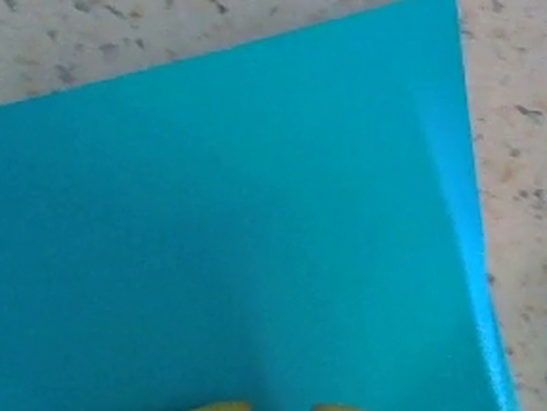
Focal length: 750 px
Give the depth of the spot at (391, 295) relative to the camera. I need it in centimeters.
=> 12.6 centimeters
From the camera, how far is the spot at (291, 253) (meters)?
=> 0.117 meters
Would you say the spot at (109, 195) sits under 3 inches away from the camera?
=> no
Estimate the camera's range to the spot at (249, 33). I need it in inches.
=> 4.8 inches
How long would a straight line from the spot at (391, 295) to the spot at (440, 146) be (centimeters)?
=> 2.8 centimeters
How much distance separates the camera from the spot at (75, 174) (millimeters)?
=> 107 millimeters
